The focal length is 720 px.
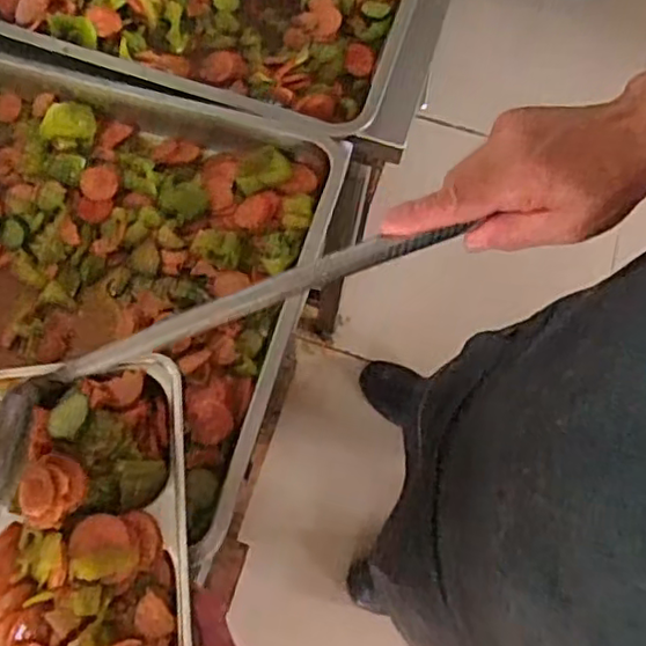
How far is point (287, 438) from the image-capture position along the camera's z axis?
1427 mm

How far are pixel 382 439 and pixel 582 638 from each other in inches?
45.27

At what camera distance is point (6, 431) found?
0.413 metres

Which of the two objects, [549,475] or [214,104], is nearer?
[549,475]

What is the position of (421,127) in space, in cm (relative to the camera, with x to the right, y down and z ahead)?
(22.6, -46.1, 165.7)

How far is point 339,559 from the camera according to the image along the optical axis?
136.9 centimetres

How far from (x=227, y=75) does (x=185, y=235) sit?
194 mm

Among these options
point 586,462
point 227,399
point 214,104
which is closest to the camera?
point 586,462

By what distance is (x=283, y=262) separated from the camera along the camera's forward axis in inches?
25.71

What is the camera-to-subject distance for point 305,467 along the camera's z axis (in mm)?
1414

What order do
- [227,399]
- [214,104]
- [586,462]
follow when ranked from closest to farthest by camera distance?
[586,462] → [227,399] → [214,104]

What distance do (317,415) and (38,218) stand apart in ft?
2.878

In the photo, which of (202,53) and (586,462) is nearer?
(586,462)

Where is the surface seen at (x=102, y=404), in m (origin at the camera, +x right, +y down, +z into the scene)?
(-0.150, 0.053, 0.482)

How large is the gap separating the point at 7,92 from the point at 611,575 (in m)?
0.691

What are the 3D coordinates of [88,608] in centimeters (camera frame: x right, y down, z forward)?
(-14.1, 16.8, 43.8)

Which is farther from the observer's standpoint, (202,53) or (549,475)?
(202,53)

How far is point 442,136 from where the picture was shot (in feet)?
5.455

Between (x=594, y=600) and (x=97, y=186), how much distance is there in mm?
539

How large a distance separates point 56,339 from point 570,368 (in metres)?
0.452

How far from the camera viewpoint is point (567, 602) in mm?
329

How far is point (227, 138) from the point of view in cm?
68.1

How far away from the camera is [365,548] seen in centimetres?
137.5
